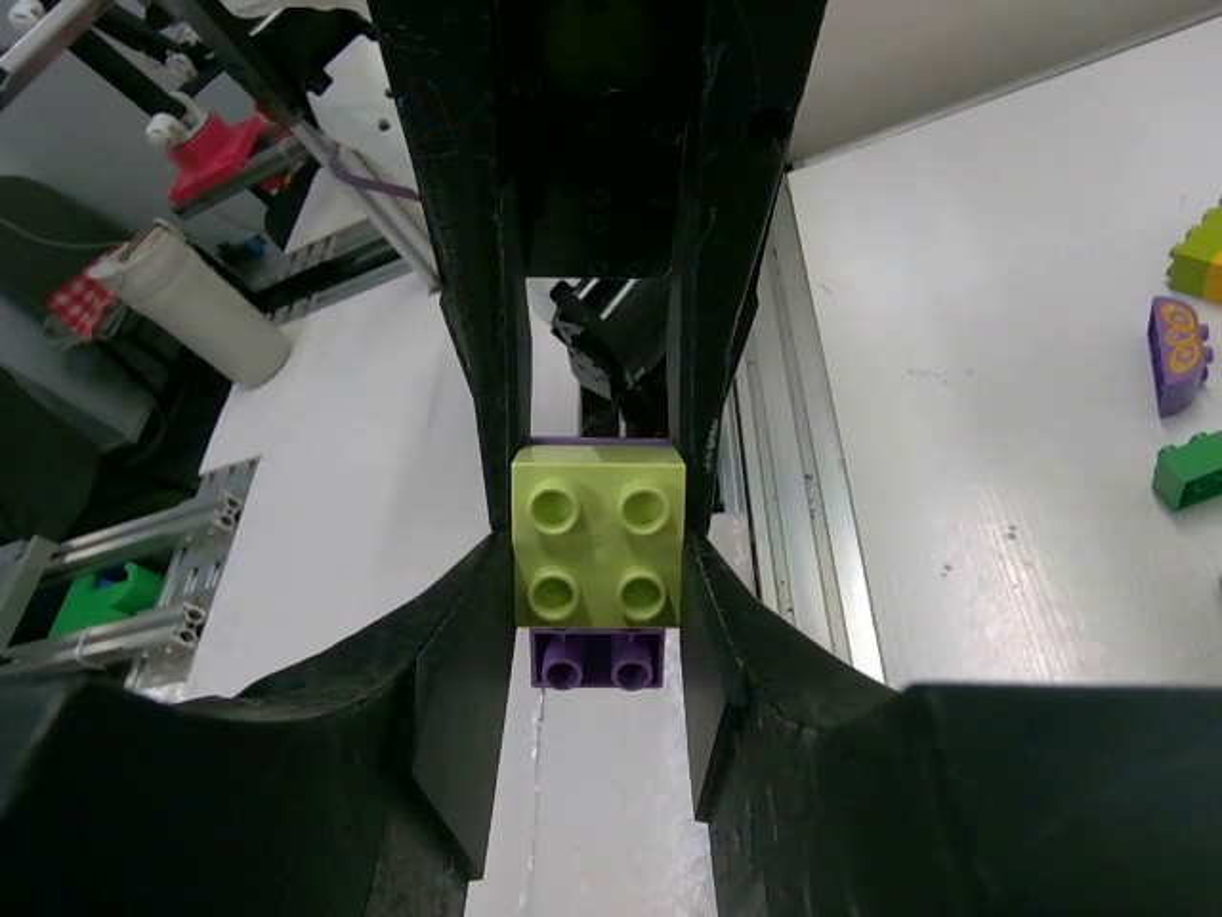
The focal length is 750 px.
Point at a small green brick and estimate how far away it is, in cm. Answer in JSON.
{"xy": [1186, 469], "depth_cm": 37.1}
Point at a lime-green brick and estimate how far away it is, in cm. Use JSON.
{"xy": [596, 507], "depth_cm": 13.8}
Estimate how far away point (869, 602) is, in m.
0.43
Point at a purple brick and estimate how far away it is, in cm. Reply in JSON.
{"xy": [1180, 358], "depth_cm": 40.2}
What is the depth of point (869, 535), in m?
0.46
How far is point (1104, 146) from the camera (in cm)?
54.1
